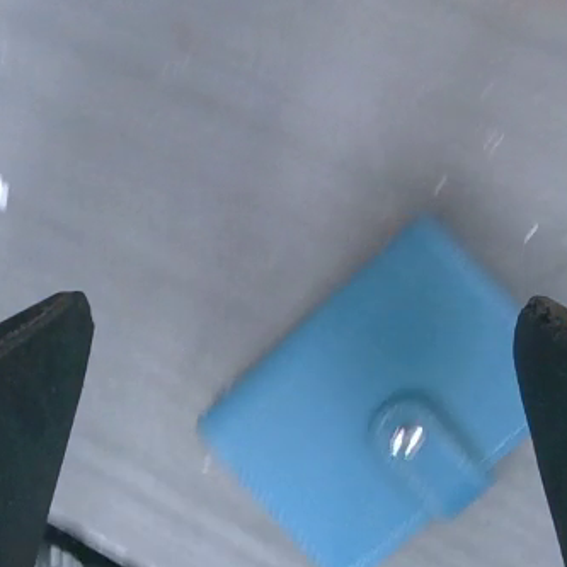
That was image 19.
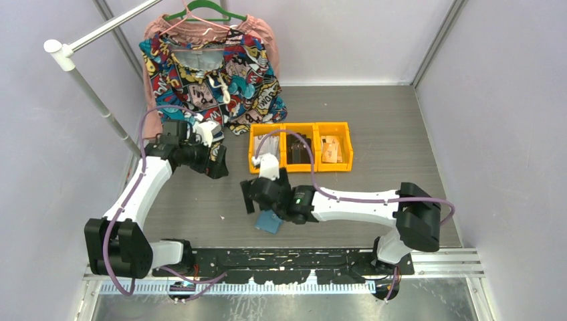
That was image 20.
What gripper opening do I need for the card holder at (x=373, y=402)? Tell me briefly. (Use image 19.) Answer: Maybe 104 millimeters.
